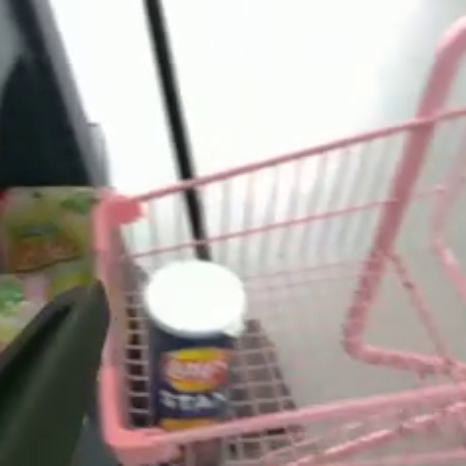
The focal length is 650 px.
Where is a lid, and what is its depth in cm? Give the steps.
Position in the image: (195, 292)
Edges: (143, 298), (244, 298)
Size in pixels = 244 - 143 = 101 px
True size ≈ 6.8 cm
Depth = focal length × true size / size in pixels = 650 × 6.8 / 101 = 43.8 cm
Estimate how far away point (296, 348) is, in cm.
147.0
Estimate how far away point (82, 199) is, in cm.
74.6
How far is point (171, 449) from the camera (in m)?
0.49
